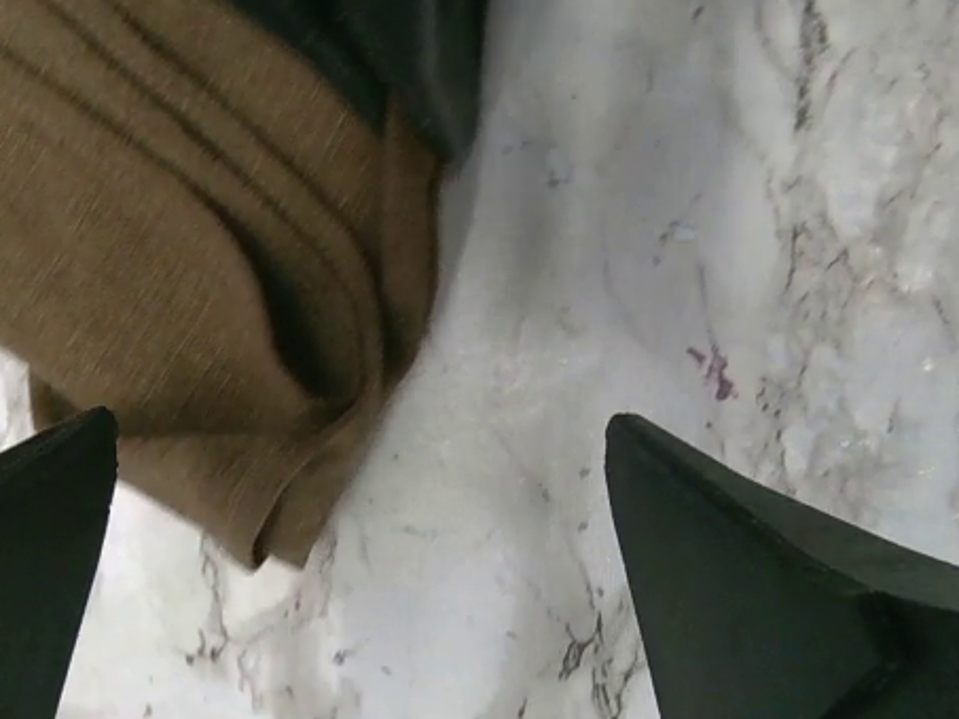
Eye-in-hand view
The gap between the jaw tips and the brown napkin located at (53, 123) is about 11.5 cm.
